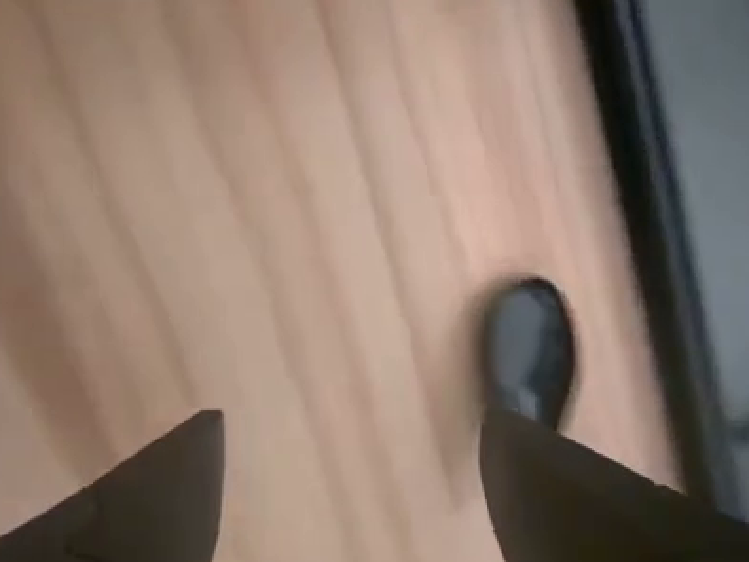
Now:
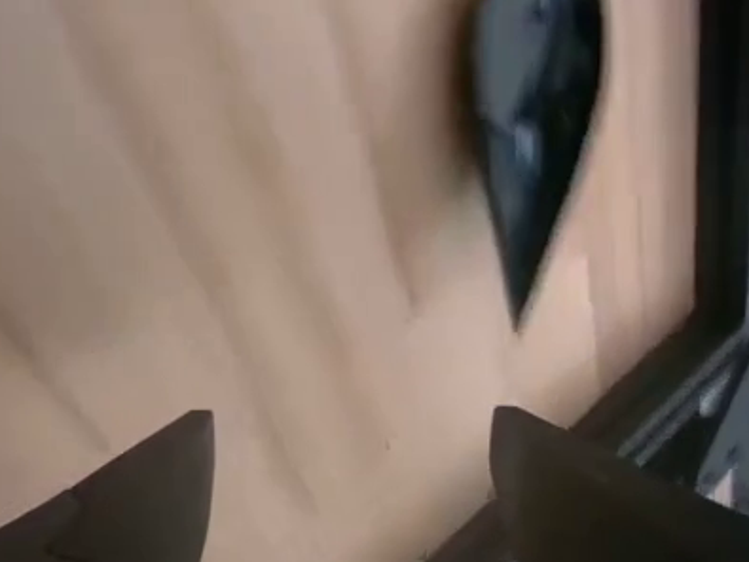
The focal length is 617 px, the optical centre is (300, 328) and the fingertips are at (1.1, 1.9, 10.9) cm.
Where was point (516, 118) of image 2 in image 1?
[521, 385]
